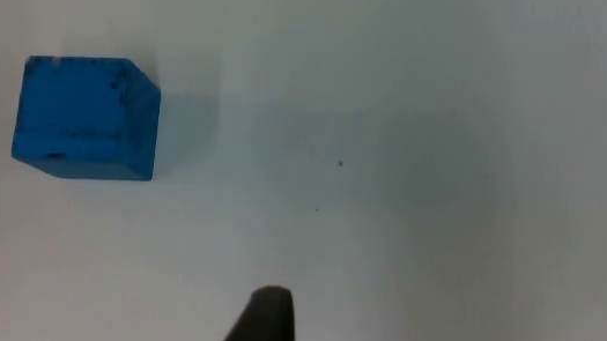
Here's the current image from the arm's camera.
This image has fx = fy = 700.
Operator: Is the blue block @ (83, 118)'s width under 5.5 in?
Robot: yes
